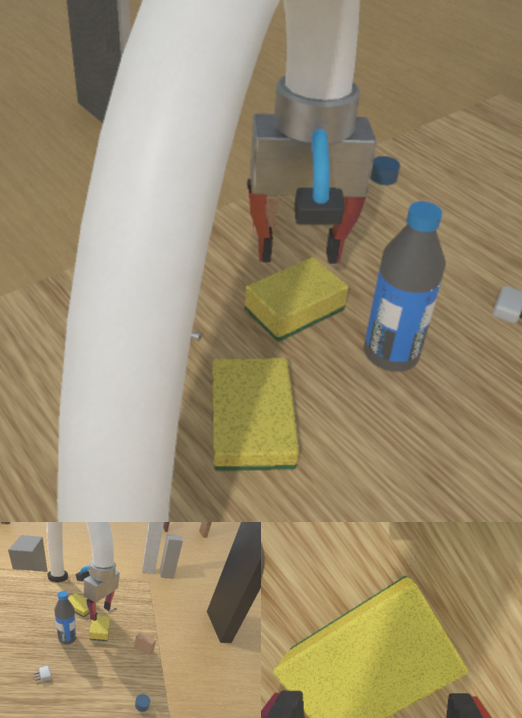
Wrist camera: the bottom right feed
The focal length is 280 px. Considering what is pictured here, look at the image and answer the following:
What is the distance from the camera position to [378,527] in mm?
172

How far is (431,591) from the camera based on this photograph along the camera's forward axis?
0.607 feet

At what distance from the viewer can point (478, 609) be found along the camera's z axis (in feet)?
0.624

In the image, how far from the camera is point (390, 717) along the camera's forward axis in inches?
8.26

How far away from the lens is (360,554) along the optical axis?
0.175m

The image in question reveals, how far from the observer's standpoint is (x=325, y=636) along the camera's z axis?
6.09 inches
